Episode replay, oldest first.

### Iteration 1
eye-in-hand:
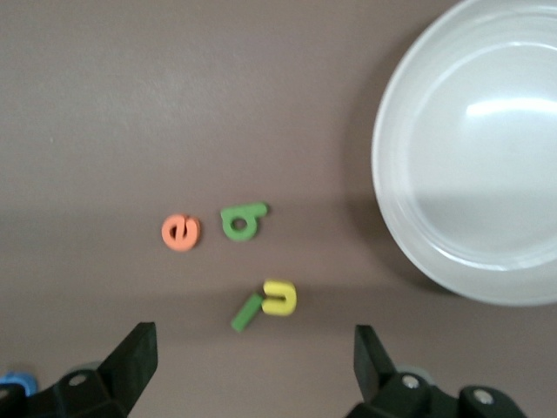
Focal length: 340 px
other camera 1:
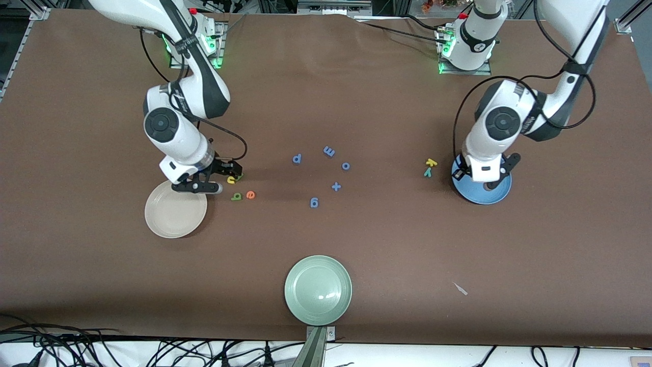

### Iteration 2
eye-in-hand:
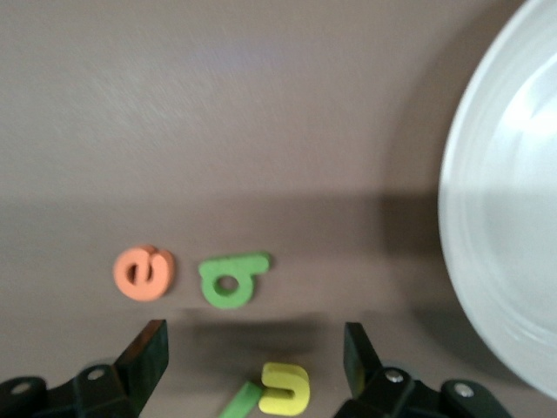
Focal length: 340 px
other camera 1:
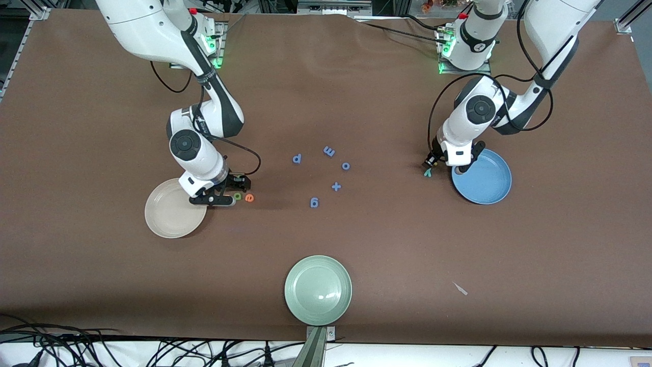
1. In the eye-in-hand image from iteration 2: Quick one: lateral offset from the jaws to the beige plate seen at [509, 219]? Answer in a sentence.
My estimate is 4.5 in right.
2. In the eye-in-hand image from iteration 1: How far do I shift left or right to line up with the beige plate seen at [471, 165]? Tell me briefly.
For the beige plate seen at [471, 165]: 5.5 in right.
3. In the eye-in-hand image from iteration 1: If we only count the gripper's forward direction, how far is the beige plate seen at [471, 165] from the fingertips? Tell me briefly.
Roughly 2.8 in.
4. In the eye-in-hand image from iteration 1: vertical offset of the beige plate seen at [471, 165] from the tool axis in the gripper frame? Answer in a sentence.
The beige plate seen at [471, 165] is 3.2 in up.
